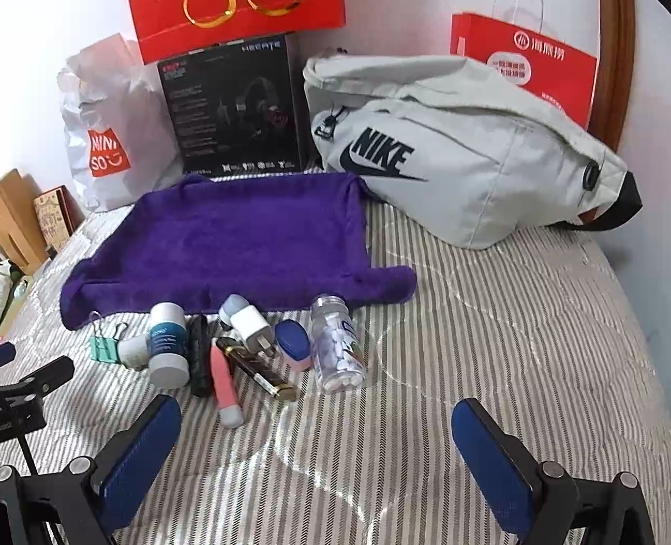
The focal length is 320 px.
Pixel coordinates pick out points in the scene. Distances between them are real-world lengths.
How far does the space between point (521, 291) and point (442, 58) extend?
0.280 meters

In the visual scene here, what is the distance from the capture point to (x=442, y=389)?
0.231 meters

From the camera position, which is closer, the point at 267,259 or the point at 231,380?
the point at 231,380

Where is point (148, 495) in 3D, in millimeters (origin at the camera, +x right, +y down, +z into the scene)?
(-140, 164, 164)

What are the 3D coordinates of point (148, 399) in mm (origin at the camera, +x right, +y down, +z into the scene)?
(-163, 108, 227)

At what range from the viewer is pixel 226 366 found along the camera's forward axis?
0.241 meters

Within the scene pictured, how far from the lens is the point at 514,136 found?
0.812ft

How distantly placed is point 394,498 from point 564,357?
20.7cm

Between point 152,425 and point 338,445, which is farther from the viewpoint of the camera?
point 338,445

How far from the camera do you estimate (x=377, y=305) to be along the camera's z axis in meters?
0.293

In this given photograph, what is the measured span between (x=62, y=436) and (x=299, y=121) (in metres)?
0.506

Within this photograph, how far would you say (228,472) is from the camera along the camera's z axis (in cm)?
18.4

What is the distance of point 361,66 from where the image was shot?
33.7 centimetres

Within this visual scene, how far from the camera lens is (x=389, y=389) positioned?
0.769 ft

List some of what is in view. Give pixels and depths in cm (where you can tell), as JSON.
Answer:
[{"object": "grey Nike bag", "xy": [461, 156], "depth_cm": 28.9}, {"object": "white charger plug", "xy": [250, 327], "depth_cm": 25.2}, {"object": "clear pill bottle", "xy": [339, 348]}, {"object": "pink stick", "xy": [225, 382], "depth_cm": 22.9}, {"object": "purple towel", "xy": [238, 245], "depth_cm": 36.3}]

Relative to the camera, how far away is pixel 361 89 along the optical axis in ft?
1.202

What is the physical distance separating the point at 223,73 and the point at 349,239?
322 millimetres

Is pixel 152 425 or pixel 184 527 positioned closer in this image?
pixel 152 425
